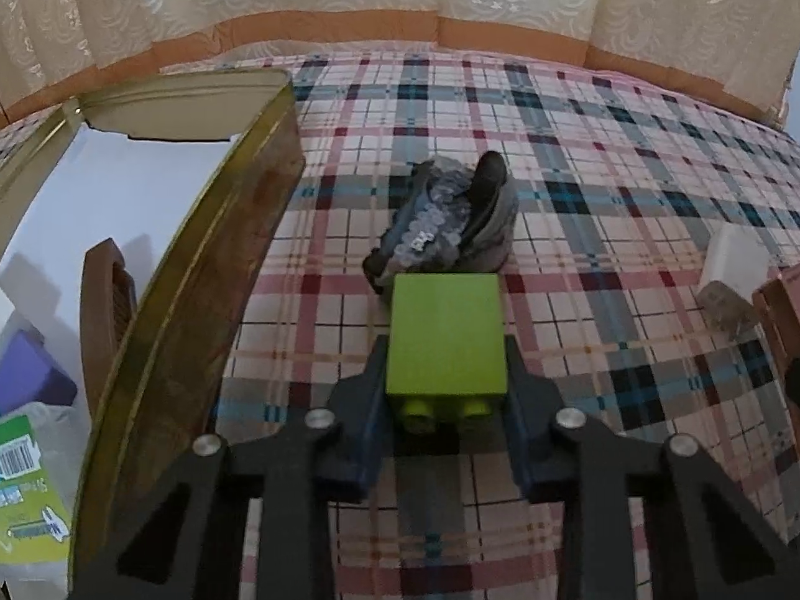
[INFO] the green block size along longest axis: 4.3cm
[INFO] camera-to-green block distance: 9.4cm
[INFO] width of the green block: 3.0cm
